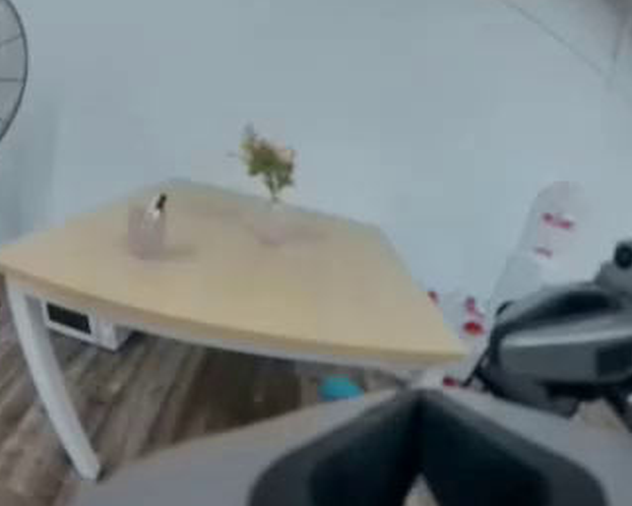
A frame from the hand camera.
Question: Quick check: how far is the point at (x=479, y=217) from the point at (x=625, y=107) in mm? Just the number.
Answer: 1449

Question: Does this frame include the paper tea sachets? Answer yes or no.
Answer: No.

